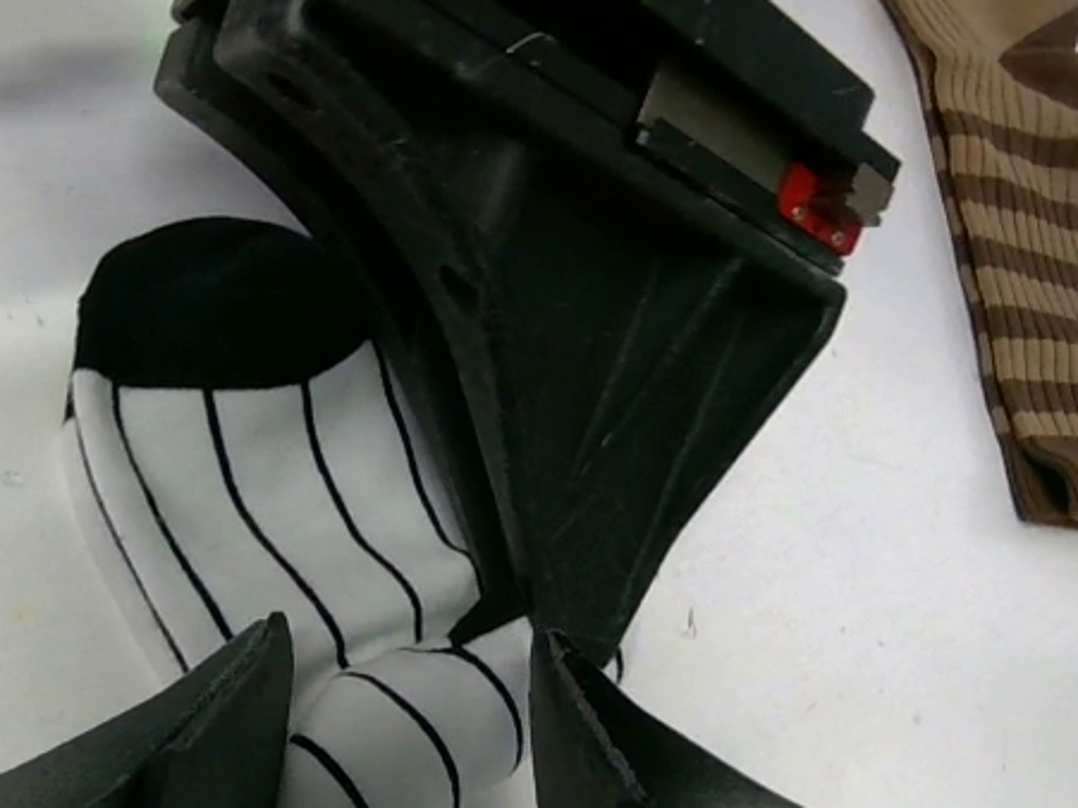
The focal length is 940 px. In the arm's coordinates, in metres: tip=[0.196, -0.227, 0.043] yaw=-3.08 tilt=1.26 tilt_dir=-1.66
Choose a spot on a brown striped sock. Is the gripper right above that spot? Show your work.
Brown striped sock: pixel (988, 27)
Spot straight below the gripper: (380, 662)
Offset right in the image ≈ 0.217 m
Offset up in the image ≈ 0.248 m
Image right, in the arm's axes = (cos(yaw), sin(yaw)) = (cos(-3.08), sin(-3.08)) = (-0.998, -0.062)
Image up, in the arm's axes = (-sin(yaw), cos(yaw)) = (0.062, -0.998)
Move = offset right × image right + offset up × image up = 0.217 × (-0.998, -0.062) + 0.248 × (0.062, -0.998) = (-0.201, -0.261) m
New position = tip + move = (0.196, -0.227) + (-0.201, -0.261) = (-0.005, -0.488) m
Distance to move = √((-0.201)² + (-0.261)²) = 0.329 m
Lined up (within 0.02 m)? 0.329 ≥ 0.02, so no
